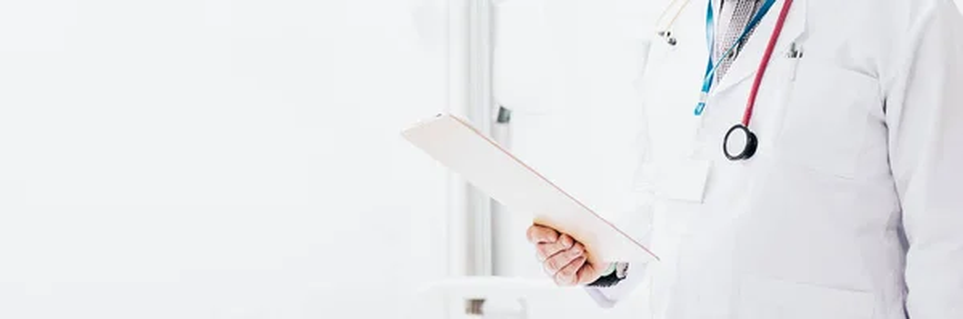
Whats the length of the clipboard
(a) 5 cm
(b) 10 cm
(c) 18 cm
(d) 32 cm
d
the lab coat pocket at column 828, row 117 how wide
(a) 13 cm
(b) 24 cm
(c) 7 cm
a
